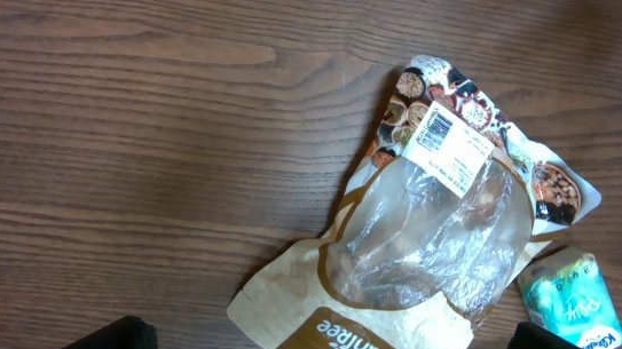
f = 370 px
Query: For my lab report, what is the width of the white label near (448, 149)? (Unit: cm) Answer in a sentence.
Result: A grasp on the white label near (448, 149) requires a jaw opening of about 4.3 centimeters.
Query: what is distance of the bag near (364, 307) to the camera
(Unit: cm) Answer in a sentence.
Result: From the lens, the bag near (364, 307) is about 22.1 centimeters away.
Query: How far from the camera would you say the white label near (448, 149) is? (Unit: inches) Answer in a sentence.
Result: From the viewpoint of this photo, the white label near (448, 149) is 8.5 inches away.
